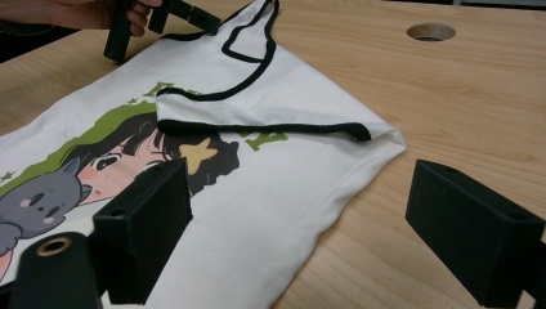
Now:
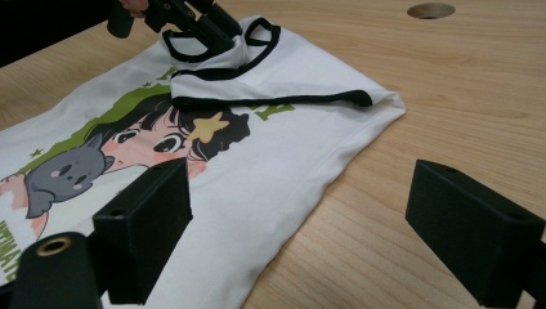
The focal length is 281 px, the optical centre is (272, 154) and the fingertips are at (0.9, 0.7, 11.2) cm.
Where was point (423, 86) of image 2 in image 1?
[423, 119]
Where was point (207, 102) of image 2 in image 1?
[195, 126]
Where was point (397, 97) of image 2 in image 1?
[397, 133]
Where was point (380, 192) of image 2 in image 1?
[377, 244]
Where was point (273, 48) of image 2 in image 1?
[266, 67]
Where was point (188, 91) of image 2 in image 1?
[175, 114]
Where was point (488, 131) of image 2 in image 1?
[493, 176]
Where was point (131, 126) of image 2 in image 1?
[113, 150]
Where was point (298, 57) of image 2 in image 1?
[292, 79]
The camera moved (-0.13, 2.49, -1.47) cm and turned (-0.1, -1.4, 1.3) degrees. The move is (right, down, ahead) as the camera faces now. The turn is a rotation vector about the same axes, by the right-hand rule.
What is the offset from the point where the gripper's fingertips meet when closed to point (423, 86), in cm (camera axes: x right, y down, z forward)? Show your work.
Same point in image 1: (423, 119)
Lens distortion: small
Without the rotation = (423, 119) rotated by (0.1, 1.4, -1.3) degrees = (431, 114)
Disparity in y = 114 - 86 = 28 px
Pixels from centre = 114 - 154 = -40 px
Depth = (focal length * move down - pixels from centre * move ahead) / disparity = (281 * 2.49 - (-40) * (-1.47)) / 28 = (699.69 - 58.8) / 28 = 640.89 / 28 = 22.9 cm
Right of the camera = (x - centre x) * depth / focal length = (423 - 272) * 22.9 / 281 = 12.3 cm
Down from the camera = (y - centre y) * depth / focal length = (86 - 154) * 22.9 / 281 = -5.5 cm
Offset = (right, down, depth) - fingertips = (12.3, -5.5, 22.9) - (0.9, 0.7, 11.2) = (11.4, -6.2, 11.7) cm
Between the fingers? no
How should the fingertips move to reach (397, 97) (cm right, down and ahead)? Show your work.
Same point in image 1: (397, 133)
Lens distortion: small
Without the rotation = (397, 133) rotated by (0.1, 1.4, -1.3) degrees = (405, 129)
Disparity in y = 129 - 97 = 32 px
Pixels from centre = 129 - 154 = -25 px
Depth = (focal length * move down - pixels from centre * move ahead) / disparity = (281 * 2.49 - (-25) * (-1.47)) / 32 = (699.69 - 36.75) / 32 = 662.94 / 32 = 20.7 cm
Right of the camera = (x - centre x) * depth / focal length = (397 - 272) * 20.7 / 281 = 9.2 cm
Down from the camera = (y - centre y) * depth / focal length = (97 - 154) * 20.7 / 281 = -4.2 cm
Offset = (right, down, depth) - fingertips = (9.2, -4.2, 20.7) - (0.9, 0.7, 11.2) = (8.3, -4.9, 9.5) cm
Between the fingers? no
